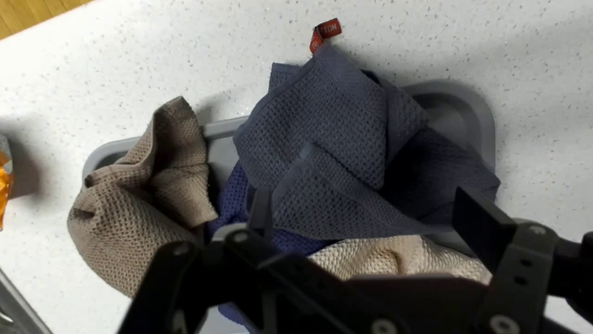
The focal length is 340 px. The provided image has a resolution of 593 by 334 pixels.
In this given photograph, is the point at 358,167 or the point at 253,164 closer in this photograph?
the point at 358,167

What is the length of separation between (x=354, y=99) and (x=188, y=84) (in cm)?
17.1

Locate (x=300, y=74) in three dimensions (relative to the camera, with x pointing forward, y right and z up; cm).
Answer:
(28.3, 0.1, 7.4)

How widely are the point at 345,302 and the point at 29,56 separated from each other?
1.284 feet

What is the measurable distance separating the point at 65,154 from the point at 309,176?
0.283 m

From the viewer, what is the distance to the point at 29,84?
0.337 metres

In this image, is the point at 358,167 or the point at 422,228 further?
the point at 422,228

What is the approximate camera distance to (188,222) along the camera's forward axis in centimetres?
34.3

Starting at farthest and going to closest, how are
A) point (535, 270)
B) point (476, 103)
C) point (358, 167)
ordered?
point (476, 103)
point (358, 167)
point (535, 270)

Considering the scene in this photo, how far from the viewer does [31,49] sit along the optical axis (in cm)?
32.3

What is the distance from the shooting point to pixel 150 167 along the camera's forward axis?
1.044 ft

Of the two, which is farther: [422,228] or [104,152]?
[104,152]

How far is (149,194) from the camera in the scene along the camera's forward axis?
35.4 centimetres

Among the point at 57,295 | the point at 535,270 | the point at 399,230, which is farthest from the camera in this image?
the point at 57,295

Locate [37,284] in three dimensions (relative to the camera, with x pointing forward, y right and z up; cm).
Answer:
(44.4, -34.4, -15.8)

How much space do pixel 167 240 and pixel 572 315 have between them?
45.8cm

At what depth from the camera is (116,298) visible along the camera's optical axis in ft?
1.450

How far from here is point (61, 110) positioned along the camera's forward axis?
0.345m

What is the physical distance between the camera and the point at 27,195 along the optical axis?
389 millimetres

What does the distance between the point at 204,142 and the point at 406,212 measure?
202 millimetres

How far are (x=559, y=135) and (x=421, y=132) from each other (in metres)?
0.132

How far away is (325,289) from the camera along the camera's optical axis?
0.082 metres

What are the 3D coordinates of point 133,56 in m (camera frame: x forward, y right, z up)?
(0.318, -0.157, 0.100)
